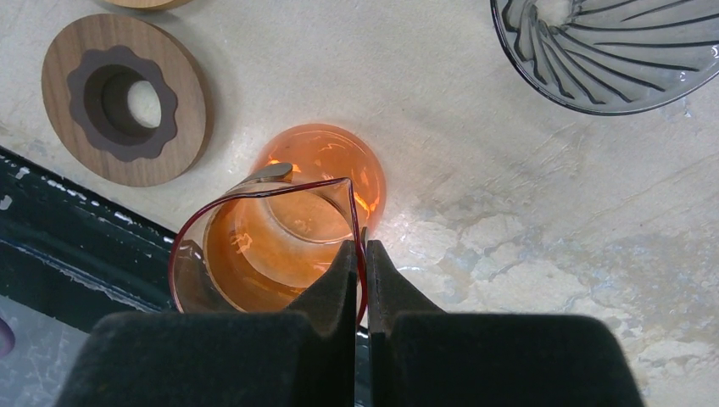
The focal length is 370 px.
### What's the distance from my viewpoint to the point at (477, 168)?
24.6 cm.

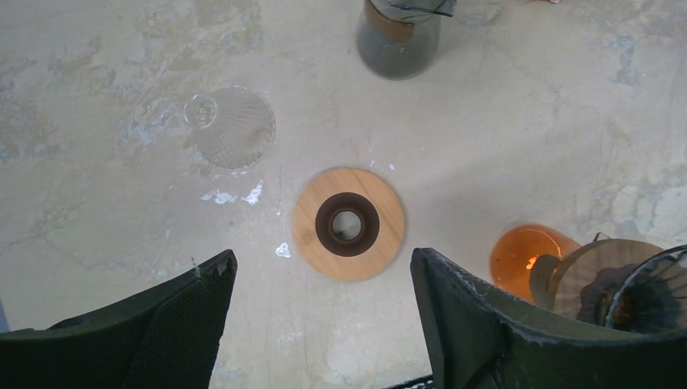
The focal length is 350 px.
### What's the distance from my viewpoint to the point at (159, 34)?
39.5 cm.

